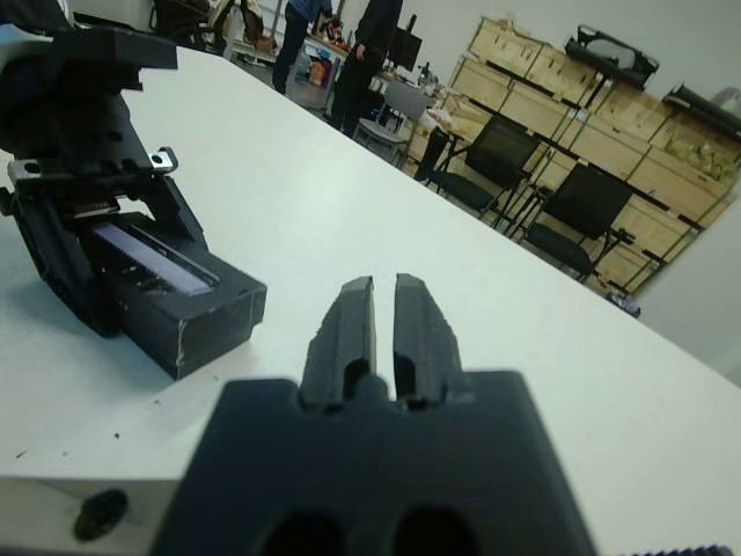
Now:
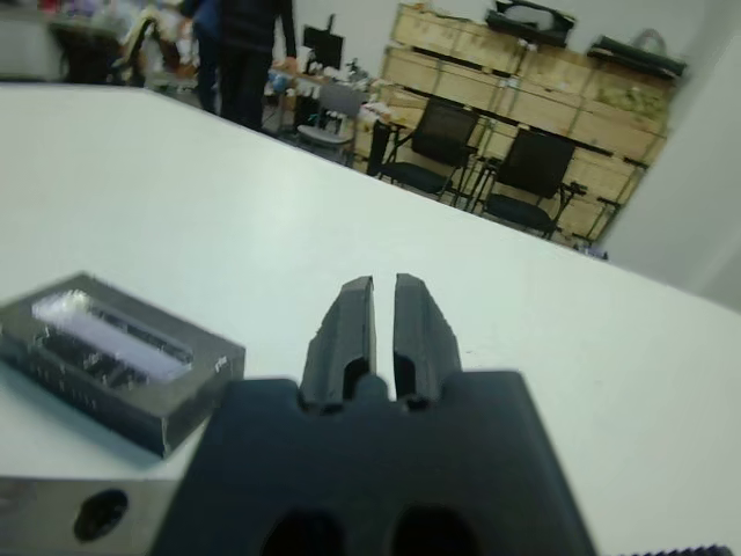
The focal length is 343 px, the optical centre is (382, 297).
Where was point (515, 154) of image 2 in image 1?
[568, 188]
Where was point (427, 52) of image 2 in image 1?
[501, 69]
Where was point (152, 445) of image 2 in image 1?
[165, 354]
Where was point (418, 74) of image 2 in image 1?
[487, 89]
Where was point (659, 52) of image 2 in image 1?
[737, 114]
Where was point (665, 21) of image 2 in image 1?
out of view
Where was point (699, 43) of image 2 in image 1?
out of view
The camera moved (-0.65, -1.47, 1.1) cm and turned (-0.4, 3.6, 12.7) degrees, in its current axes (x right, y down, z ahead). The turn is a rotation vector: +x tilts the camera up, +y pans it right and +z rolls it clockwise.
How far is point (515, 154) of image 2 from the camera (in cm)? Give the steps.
Match in image 1: (568, 188)
Lens distortion: small
Corrected for the turn = (568, 188) rotated by (0.4, -3.6, -12.7) degrees = (514, 154)
Parallax in x = 514 − 515 = -1 px, too small to triangulate
Depth by eye ≈ 252.4 cm
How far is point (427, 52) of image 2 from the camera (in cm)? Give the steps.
Match in image 1: (501, 69)
Lens distortion: small
Corrected for the turn = (501, 69) rotated by (0.4, -3.6, -12.7) degrees = (426, 51)
Parallax in x = 426 − 427 = -1 px, too small to triangulate
Depth by eye ≈ 296.5 cm
